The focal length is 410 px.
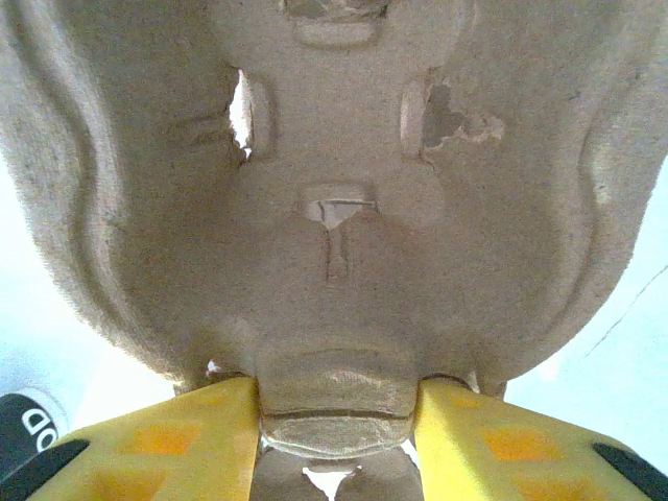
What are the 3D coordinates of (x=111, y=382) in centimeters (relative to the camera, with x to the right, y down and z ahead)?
(-17.8, 10.6, 32.8)

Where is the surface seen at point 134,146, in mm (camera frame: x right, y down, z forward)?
(-33, -18, 69)

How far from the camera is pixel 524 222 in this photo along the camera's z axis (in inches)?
3.09

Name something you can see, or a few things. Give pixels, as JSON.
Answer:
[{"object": "brown moulded-pulp cup carrier", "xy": [334, 209]}]

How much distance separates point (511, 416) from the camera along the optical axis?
0.072m

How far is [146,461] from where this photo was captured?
0.058 metres

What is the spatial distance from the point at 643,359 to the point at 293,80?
0.792 feet

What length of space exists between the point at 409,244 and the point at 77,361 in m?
0.337

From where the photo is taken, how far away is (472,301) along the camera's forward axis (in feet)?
0.284

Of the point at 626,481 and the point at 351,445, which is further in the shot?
the point at 351,445

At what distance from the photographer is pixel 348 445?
8.5 cm

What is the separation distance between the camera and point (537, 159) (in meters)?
0.072

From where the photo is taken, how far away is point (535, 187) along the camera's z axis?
74 millimetres

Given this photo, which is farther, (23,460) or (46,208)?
(23,460)

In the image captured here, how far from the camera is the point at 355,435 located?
3.35 inches

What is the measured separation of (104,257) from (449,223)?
72 mm

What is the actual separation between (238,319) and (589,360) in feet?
0.734

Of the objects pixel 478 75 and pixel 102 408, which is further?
pixel 102 408
